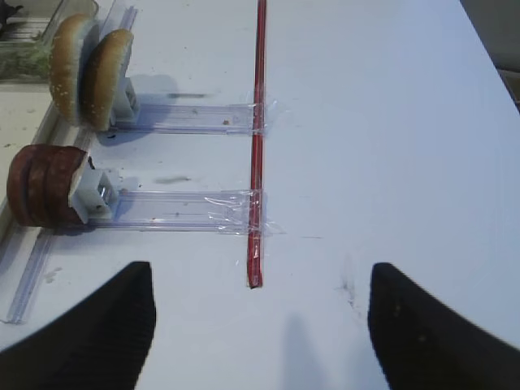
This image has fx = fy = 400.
the tray near (16, 106) forward distance from tips along the approach axis: 31 cm
